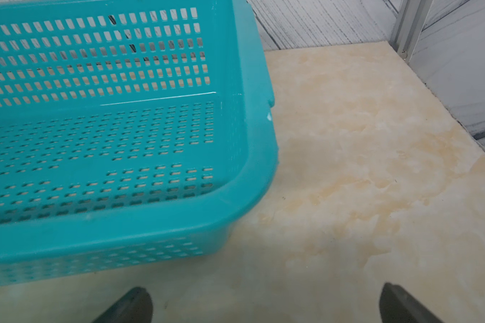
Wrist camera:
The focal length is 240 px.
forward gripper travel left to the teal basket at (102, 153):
15.2 centimetres.
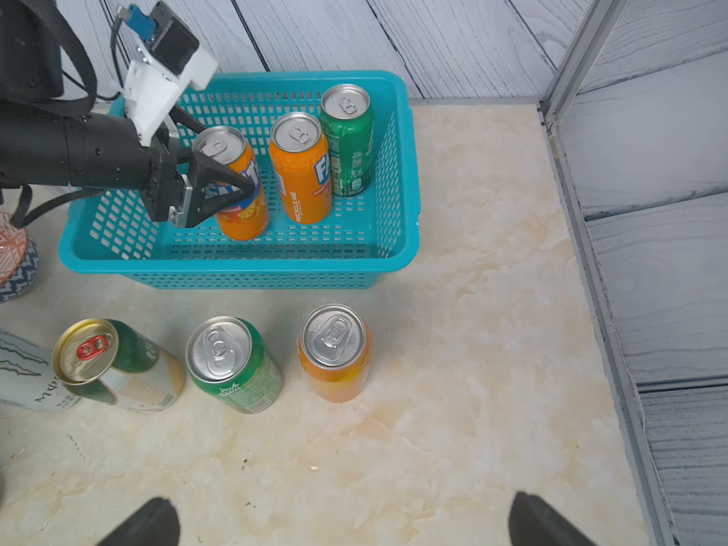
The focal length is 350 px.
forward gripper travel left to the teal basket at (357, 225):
38.8 centimetres.
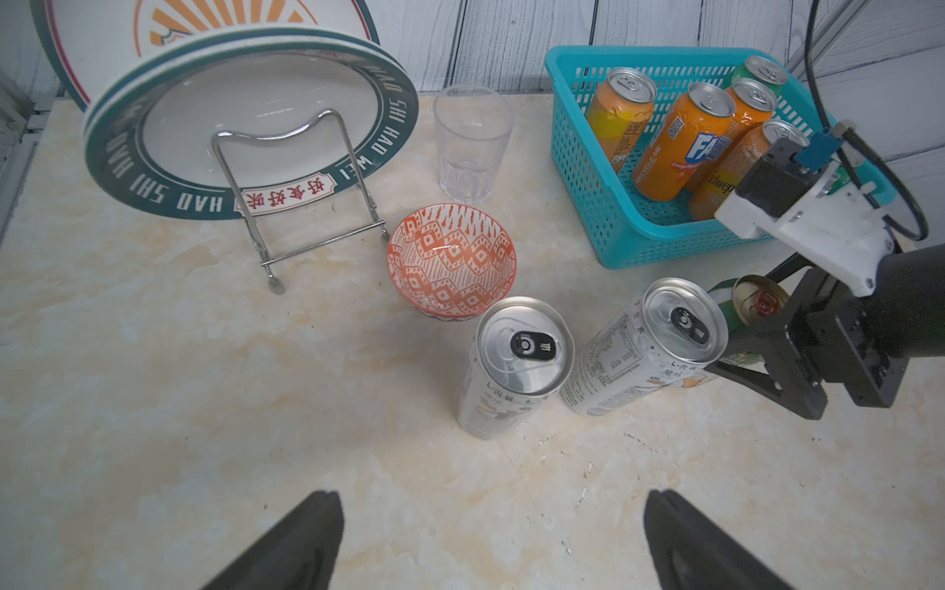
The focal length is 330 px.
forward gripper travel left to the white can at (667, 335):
10.2 centimetres.
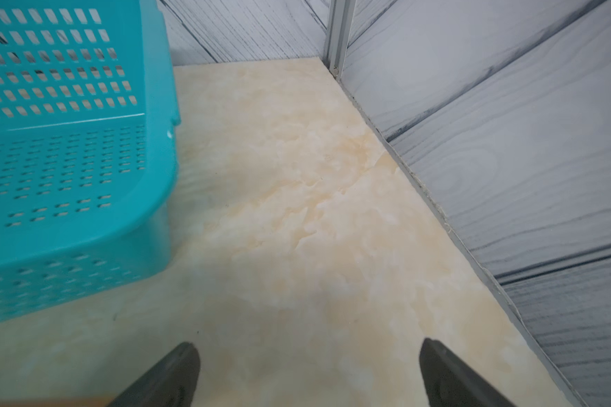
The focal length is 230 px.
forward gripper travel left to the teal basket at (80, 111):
19.4 centimetres.
